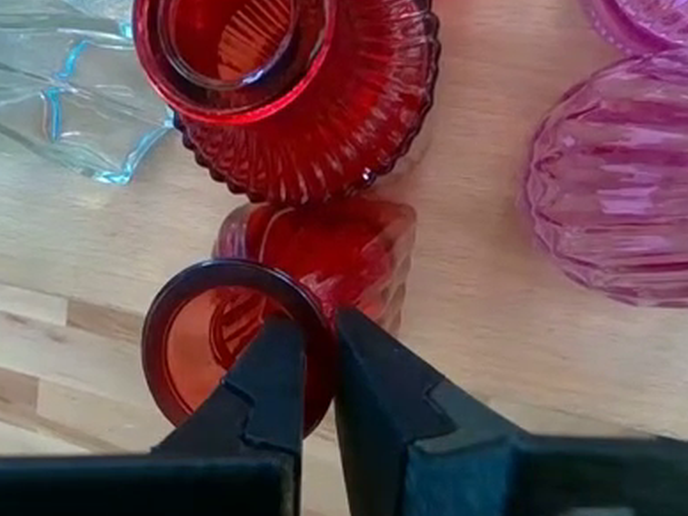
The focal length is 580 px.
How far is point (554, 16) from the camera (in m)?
0.18
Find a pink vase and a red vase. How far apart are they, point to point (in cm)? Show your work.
Pink vase: pixel (672, 172), depth ~ 11.2 cm
Red vase: pixel (311, 261), depth ~ 11.9 cm
Difference across the image ~ 7.3 cm
Depth difference = 11.9 - 11.2 = 0.7 cm
Distance = sqrt(difference across the image**2 + depth difference**2) = sqrt(7.3**2 + 0.7**2) = 7.3 cm
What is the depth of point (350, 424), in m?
0.08
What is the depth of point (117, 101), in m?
0.22
